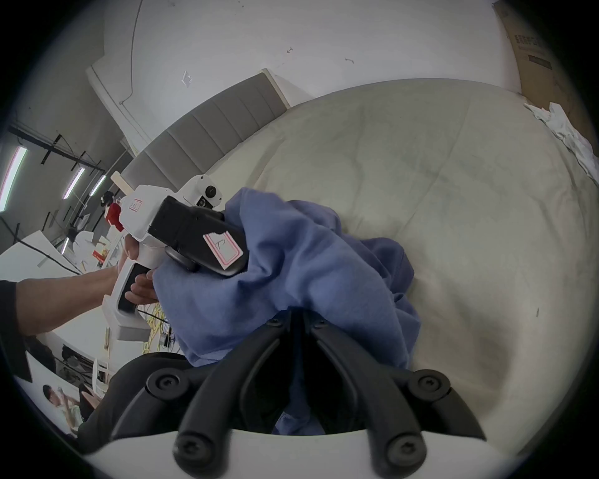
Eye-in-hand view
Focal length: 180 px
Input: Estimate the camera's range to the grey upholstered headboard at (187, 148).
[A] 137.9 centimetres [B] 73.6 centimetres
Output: [B] 73.6 centimetres
